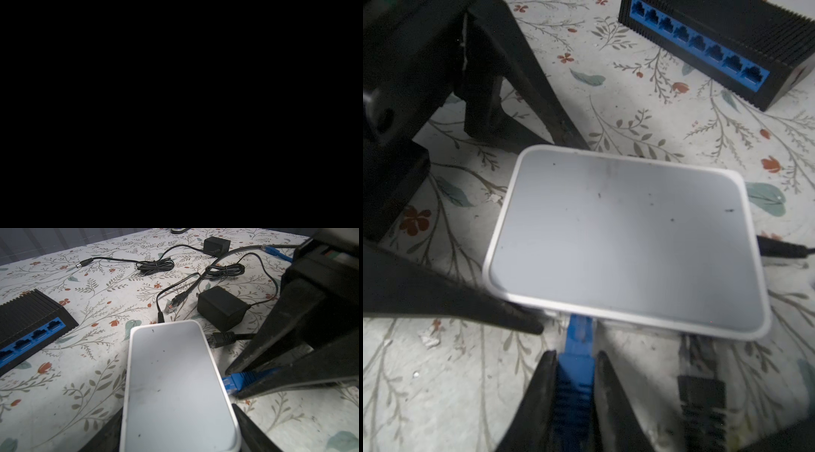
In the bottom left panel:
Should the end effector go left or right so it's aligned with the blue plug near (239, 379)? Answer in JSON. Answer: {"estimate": "right"}
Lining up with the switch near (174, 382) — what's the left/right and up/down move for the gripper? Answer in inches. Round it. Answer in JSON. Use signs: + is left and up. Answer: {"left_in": 0, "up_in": 1}
